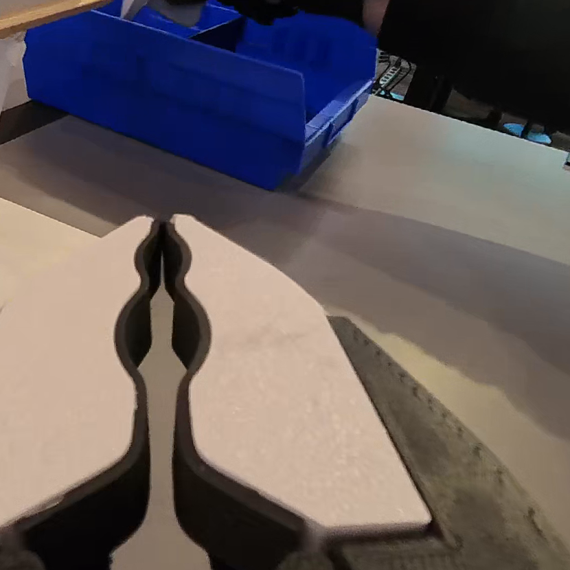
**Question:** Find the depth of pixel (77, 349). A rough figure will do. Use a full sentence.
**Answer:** From the lens, pixel (77, 349) is about 3 in away.

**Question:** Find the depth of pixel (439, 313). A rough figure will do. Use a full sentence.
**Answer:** From the lens, pixel (439, 313) is about 15 in away.

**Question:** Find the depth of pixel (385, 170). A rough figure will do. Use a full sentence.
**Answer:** From the lens, pixel (385, 170) is about 21 in away.

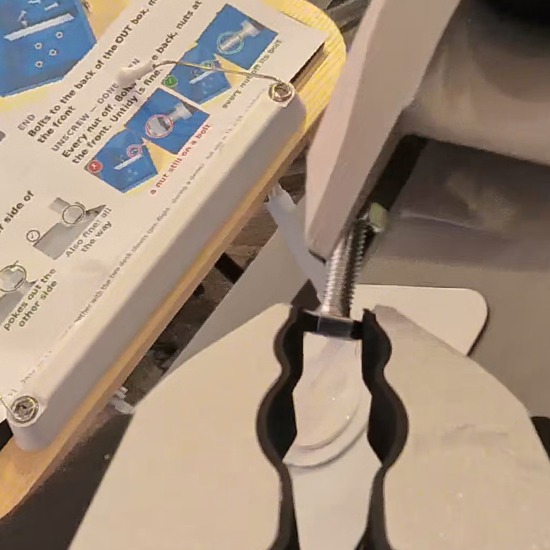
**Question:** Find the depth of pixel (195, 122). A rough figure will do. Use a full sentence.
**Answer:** From the lens, pixel (195, 122) is about 13 in away.

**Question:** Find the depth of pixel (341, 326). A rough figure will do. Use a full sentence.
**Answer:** From the lens, pixel (341, 326) is about 5 in away.

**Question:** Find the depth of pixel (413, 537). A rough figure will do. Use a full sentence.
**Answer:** From the lens, pixel (413, 537) is about 3 in away.

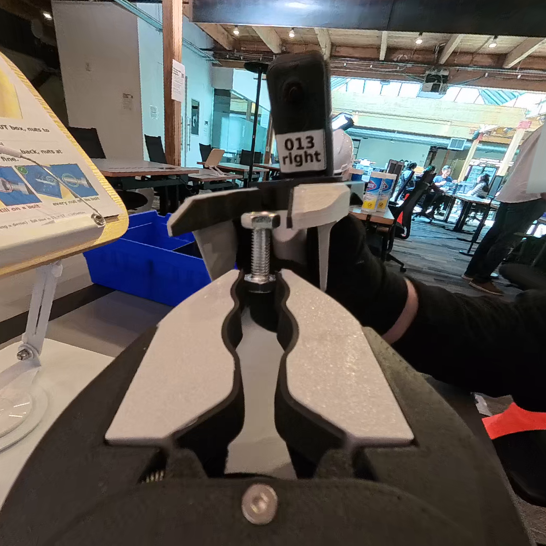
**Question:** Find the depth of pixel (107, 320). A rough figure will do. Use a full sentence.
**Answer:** From the lens, pixel (107, 320) is about 16 in away.

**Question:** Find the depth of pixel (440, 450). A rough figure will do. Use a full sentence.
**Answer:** From the lens, pixel (440, 450) is about 2 in away.

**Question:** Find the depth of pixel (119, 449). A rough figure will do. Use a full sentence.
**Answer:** From the lens, pixel (119, 449) is about 2 in away.

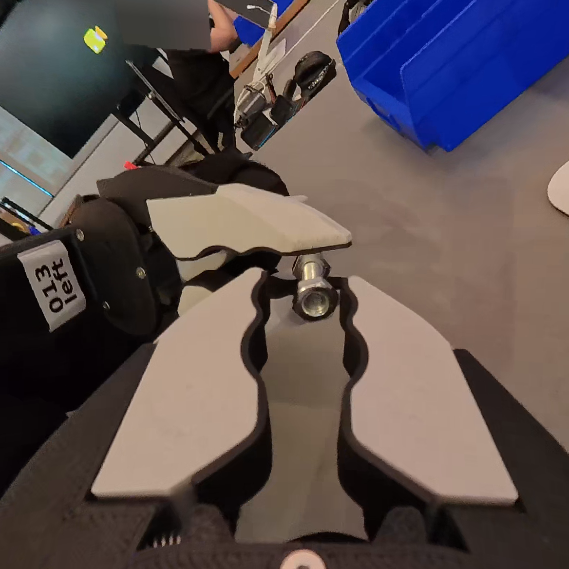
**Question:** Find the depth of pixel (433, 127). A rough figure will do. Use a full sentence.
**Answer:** From the lens, pixel (433, 127) is about 14 in away.

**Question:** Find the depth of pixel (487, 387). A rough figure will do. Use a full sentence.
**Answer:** From the lens, pixel (487, 387) is about 3 in away.

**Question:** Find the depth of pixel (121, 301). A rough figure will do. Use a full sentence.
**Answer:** From the lens, pixel (121, 301) is about 8 in away.

